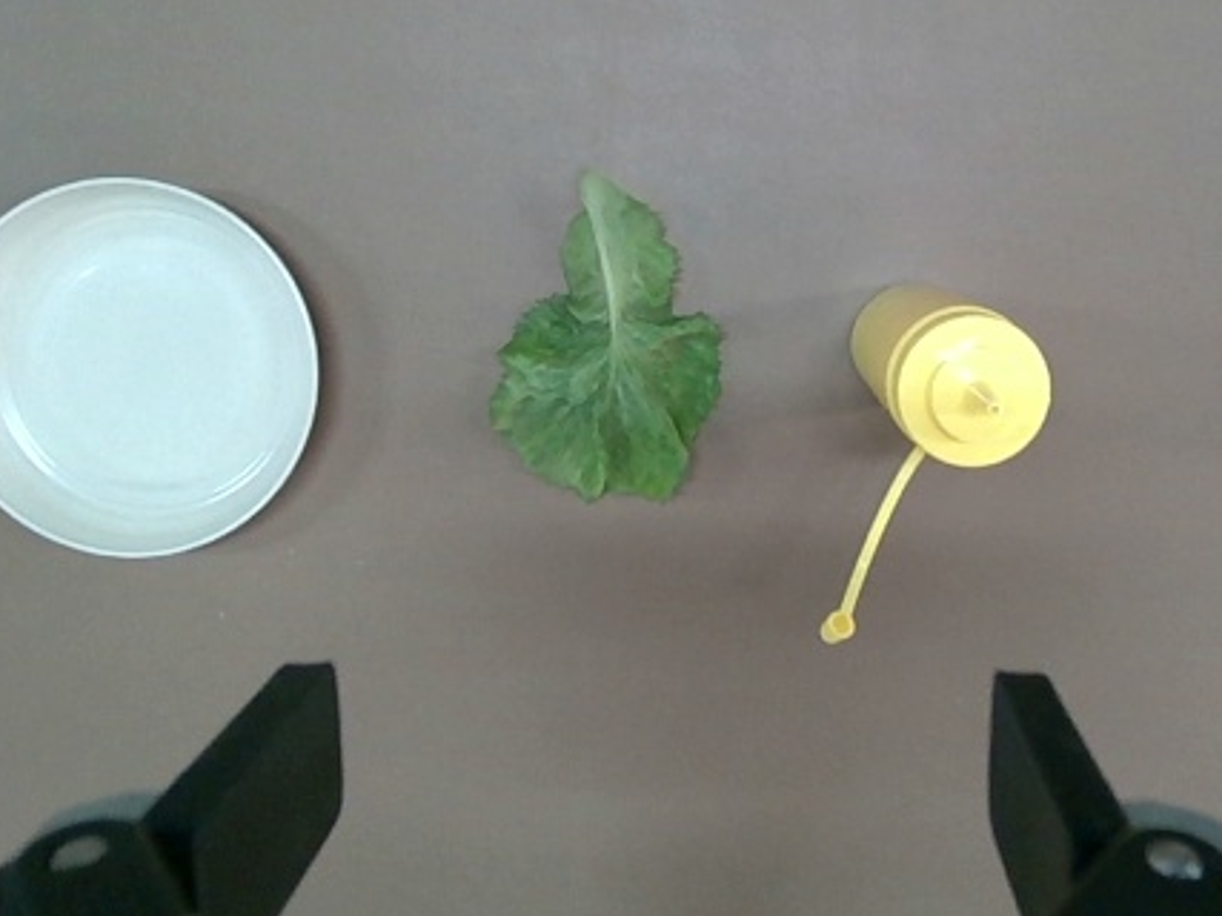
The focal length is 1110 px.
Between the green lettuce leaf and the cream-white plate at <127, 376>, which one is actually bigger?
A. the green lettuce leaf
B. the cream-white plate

B

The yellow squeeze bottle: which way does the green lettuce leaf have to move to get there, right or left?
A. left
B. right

B

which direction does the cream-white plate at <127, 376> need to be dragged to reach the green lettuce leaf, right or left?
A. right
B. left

A

